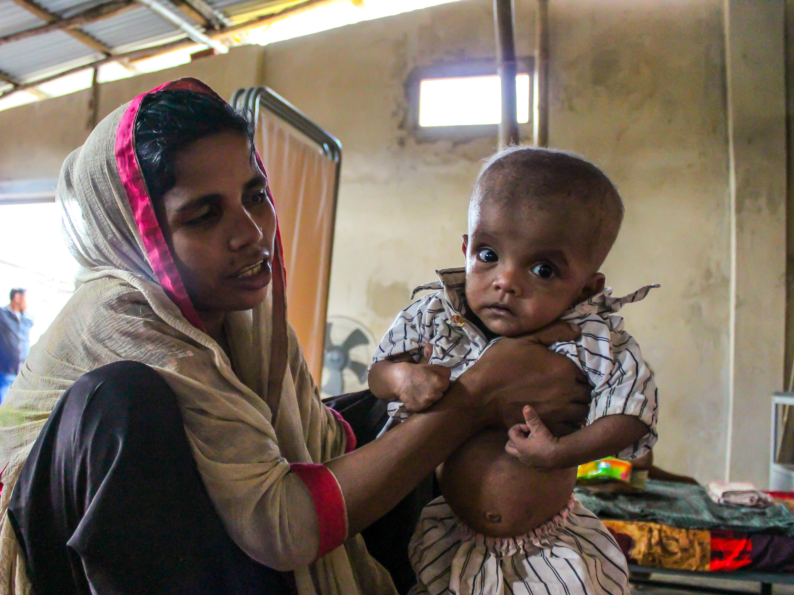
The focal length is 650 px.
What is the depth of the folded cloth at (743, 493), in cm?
301.0
